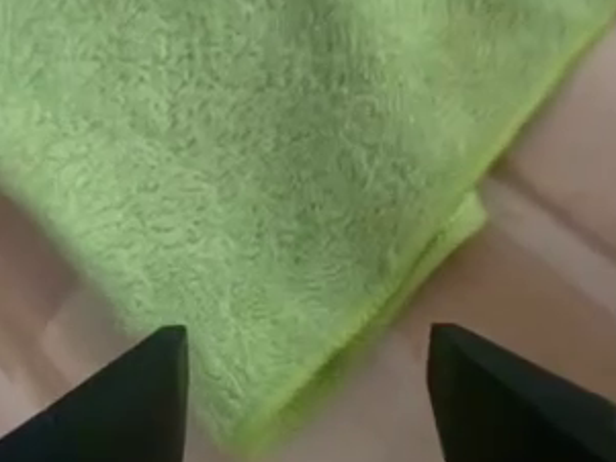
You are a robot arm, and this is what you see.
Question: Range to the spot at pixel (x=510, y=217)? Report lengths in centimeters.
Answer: 16.4 cm

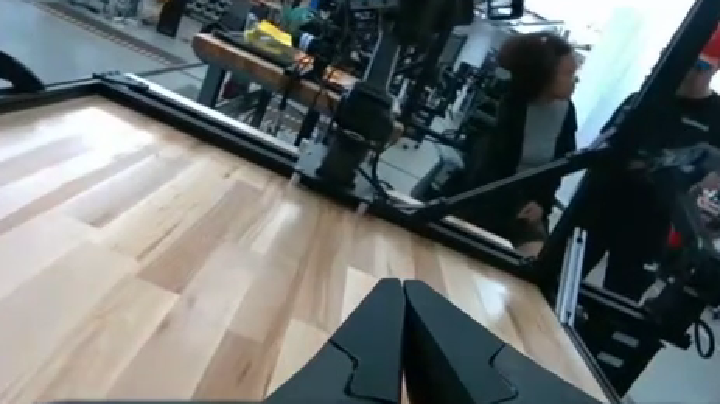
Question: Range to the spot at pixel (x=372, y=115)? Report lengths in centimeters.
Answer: 72.6 cm

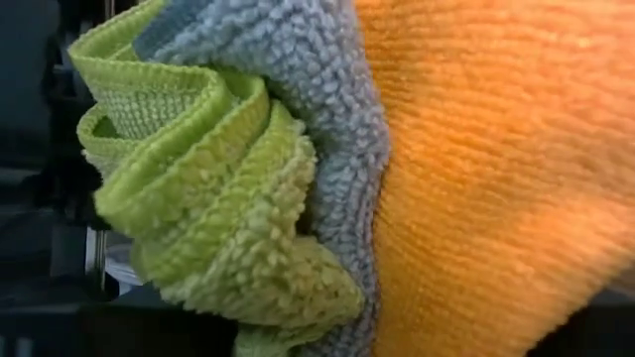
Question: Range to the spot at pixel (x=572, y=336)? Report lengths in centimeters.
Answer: 5.5 cm

